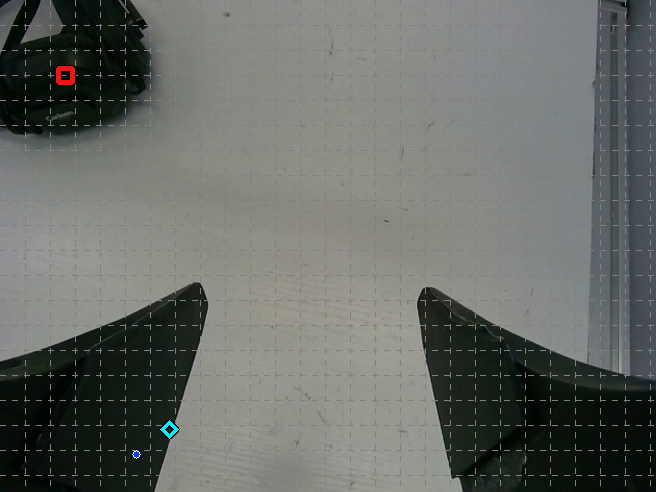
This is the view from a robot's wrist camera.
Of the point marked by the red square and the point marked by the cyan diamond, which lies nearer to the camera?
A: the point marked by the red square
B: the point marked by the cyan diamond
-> B
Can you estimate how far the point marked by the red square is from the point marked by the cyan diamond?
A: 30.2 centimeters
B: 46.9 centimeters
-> A
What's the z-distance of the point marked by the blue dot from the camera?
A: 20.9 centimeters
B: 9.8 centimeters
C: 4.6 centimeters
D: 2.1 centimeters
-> B
